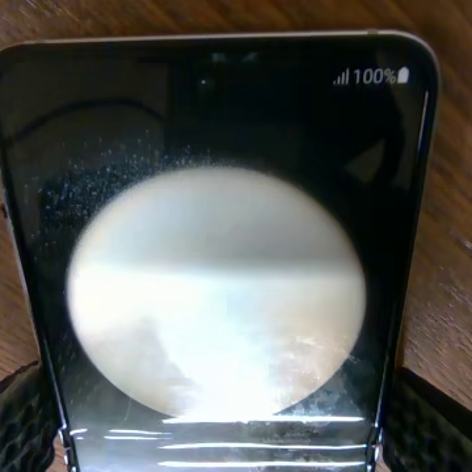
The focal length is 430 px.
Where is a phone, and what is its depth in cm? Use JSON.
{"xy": [262, 118], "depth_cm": 6.8}
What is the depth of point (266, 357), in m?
0.085
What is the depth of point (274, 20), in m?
0.070
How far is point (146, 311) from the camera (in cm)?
8.1
